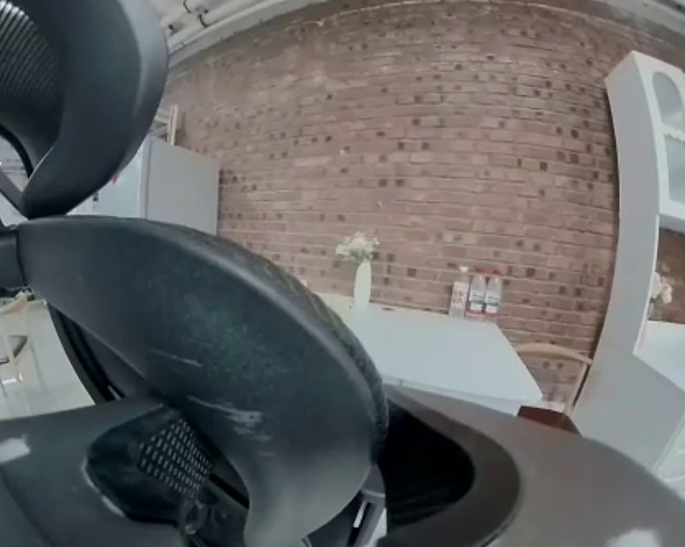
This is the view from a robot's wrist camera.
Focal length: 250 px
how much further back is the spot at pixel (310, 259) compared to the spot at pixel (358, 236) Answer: 21.4 cm
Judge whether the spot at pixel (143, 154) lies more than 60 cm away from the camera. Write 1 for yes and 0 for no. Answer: 1
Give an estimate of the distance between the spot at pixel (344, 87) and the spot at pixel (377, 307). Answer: 113.8 cm
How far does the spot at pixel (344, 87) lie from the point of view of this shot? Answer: 112.0 cm
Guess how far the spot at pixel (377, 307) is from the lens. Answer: 117.4 cm
